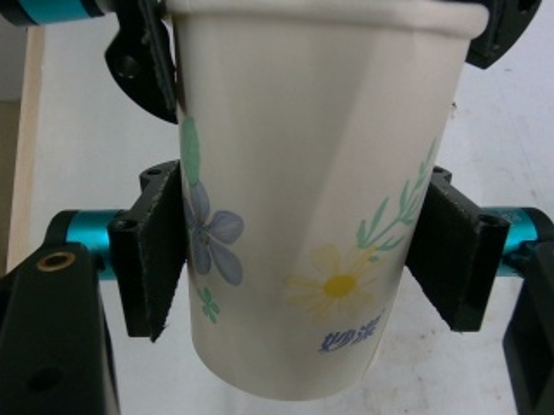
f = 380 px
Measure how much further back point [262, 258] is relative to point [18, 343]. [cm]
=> 2.2 cm.
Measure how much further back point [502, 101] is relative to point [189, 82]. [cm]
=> 19.9 cm.
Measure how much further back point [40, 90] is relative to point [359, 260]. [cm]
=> 15.3 cm.
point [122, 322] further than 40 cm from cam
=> No.
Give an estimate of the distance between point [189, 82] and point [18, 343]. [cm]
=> 4.4 cm.
